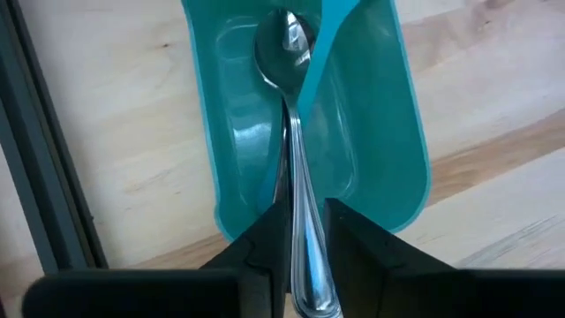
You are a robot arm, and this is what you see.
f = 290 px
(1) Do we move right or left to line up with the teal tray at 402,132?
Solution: right
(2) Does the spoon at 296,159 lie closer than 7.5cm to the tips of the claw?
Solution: yes
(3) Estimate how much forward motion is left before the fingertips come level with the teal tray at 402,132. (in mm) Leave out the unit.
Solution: 48
